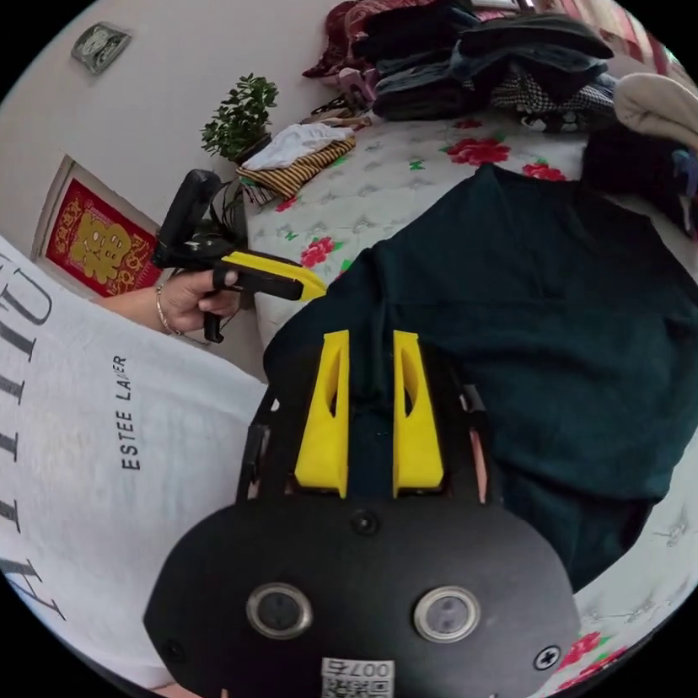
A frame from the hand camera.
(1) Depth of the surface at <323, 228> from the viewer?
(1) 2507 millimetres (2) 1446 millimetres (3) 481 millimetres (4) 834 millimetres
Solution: (3) 481 millimetres
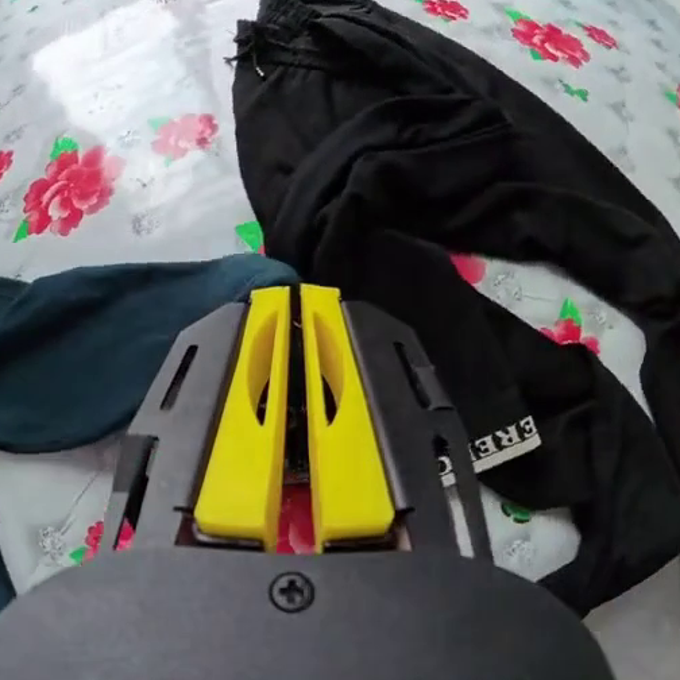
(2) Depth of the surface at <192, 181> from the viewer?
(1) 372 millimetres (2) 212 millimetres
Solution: (1) 372 millimetres
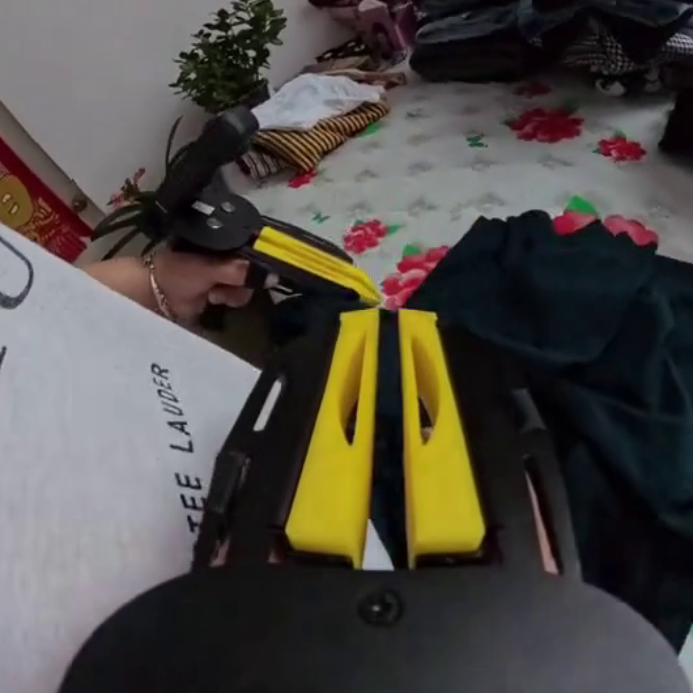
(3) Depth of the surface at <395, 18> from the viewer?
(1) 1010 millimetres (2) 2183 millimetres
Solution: (1) 1010 millimetres
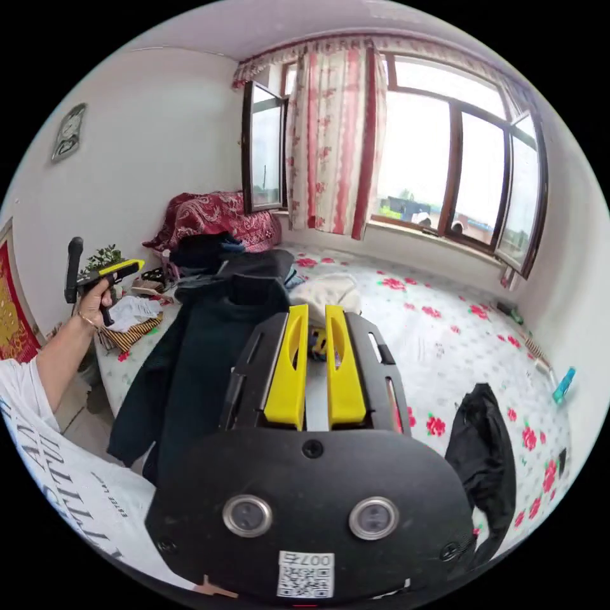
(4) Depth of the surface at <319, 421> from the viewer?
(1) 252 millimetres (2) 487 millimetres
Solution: (2) 487 millimetres
